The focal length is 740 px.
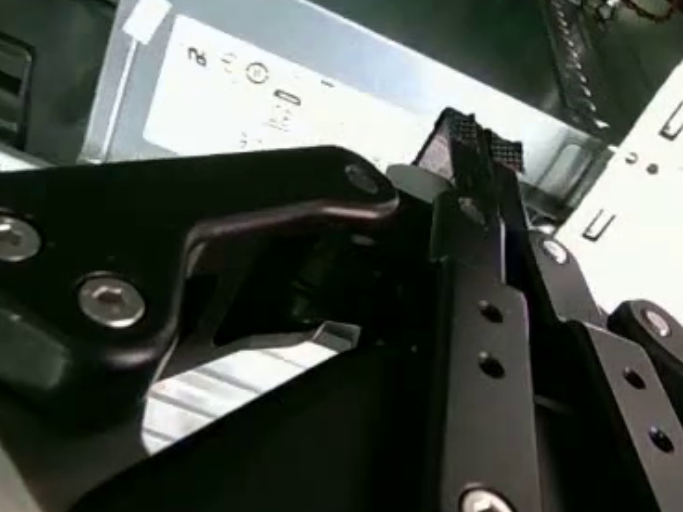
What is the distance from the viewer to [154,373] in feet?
0.24

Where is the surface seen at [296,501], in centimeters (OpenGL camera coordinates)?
(-0.4, -2.2, -6.9)

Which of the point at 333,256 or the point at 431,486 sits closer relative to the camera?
the point at 431,486

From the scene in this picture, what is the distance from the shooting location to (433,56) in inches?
7.90

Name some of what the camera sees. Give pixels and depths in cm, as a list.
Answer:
- box [342, 43]: 20.0 cm

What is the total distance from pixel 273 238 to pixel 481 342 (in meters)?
0.03

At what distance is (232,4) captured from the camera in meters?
0.20

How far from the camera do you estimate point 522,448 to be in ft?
0.24

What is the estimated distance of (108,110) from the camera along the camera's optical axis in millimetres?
223

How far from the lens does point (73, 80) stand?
300 millimetres

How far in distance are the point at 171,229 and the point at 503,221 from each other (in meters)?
0.07

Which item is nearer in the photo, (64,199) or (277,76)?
(64,199)

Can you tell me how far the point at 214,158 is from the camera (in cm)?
10.1

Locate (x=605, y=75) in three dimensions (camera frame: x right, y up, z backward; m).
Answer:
(0.095, 0.065, -0.251)

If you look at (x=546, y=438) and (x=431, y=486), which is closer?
(x=431, y=486)

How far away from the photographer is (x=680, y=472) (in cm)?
7.8

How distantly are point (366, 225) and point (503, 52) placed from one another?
0.14 metres

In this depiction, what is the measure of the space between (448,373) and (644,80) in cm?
18.0
